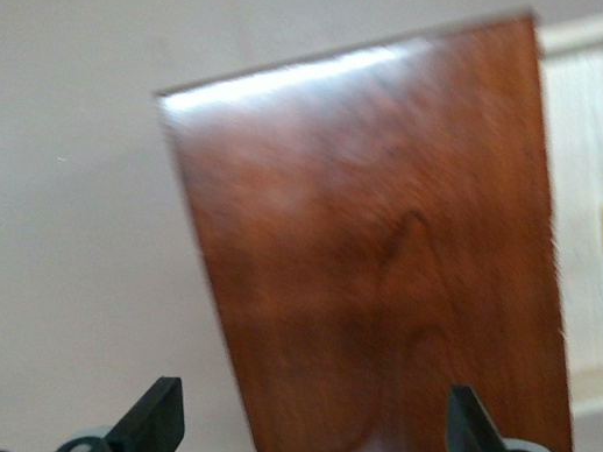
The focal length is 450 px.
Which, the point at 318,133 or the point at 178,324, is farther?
the point at 178,324

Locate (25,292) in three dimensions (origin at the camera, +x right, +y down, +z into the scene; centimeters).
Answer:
(-34.2, 8.3, 56.3)

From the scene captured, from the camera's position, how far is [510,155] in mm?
308

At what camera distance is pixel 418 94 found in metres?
0.305

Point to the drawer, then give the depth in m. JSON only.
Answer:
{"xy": [600, 305], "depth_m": 0.417}

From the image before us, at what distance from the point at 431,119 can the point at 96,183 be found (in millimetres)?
399

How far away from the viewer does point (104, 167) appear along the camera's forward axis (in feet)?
1.741

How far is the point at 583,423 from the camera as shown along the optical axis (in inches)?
22.10

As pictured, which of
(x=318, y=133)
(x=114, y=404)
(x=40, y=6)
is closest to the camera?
(x=318, y=133)

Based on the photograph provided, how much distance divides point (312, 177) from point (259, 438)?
21.3 cm

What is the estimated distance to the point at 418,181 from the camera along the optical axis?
31.4 cm

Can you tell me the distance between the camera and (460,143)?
308mm

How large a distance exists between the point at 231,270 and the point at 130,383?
34.1cm

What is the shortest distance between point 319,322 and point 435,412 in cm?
12.0

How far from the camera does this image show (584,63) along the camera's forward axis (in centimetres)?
38.0

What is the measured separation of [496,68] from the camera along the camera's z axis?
0.299 meters

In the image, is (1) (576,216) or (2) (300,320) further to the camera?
(1) (576,216)

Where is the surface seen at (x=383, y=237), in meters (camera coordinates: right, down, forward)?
(0.059, 0.008, 0.322)
